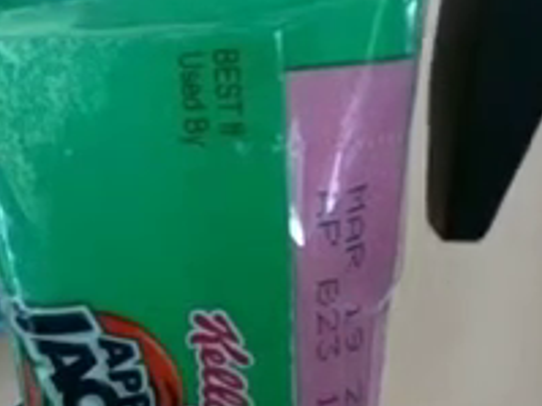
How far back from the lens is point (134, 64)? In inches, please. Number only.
2.8
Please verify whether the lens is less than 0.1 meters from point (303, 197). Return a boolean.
True
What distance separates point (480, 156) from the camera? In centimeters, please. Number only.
8.8
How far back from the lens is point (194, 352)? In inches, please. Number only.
3.0
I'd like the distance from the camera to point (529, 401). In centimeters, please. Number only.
28.8
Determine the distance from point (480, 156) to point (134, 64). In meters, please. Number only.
0.035
